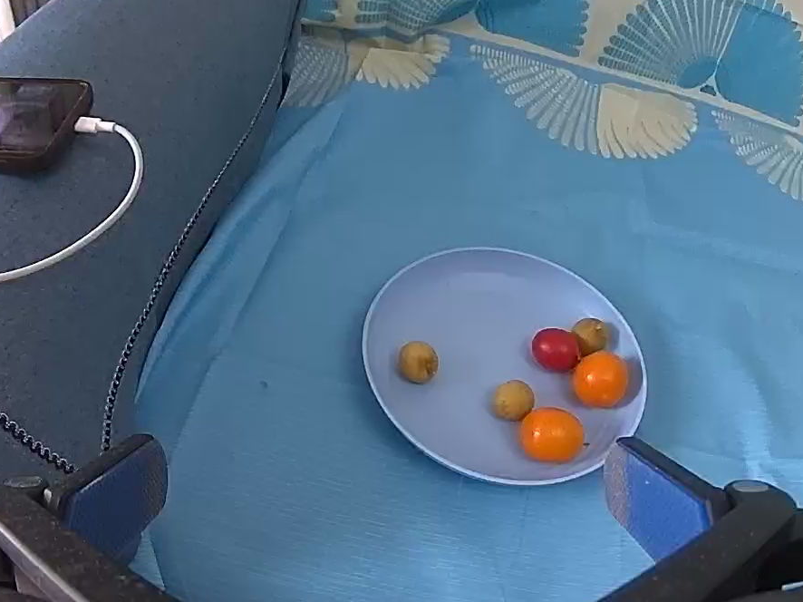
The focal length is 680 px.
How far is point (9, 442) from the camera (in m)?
0.270
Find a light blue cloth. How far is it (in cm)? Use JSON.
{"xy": [300, 506], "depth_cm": 38.1}
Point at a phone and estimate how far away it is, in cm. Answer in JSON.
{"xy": [13, 125], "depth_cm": 33.1}
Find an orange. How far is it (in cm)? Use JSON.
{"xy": [552, 436], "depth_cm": 39.9}
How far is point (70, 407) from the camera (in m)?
0.319
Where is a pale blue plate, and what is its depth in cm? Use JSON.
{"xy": [477, 301], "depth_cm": 49.5}
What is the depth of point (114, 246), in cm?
36.9
